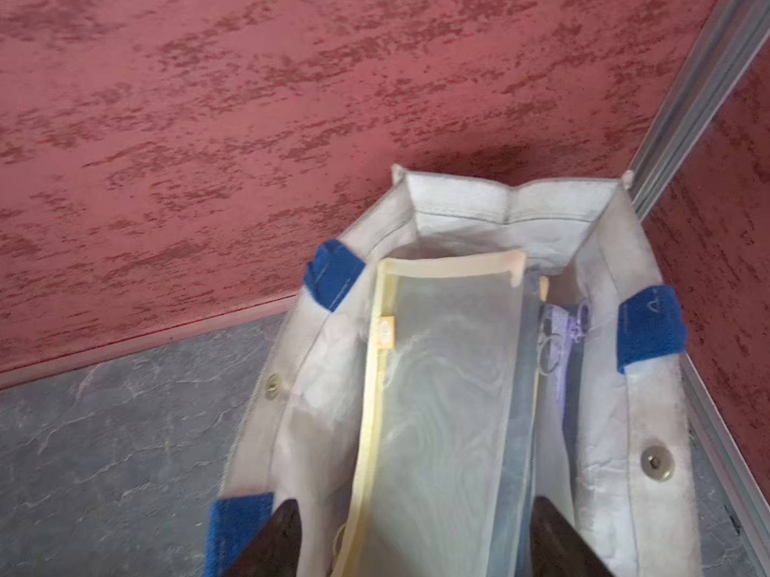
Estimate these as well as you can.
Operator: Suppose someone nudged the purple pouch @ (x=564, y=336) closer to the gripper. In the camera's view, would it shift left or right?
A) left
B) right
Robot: A)
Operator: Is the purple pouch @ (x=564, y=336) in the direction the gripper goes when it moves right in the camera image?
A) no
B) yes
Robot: B)
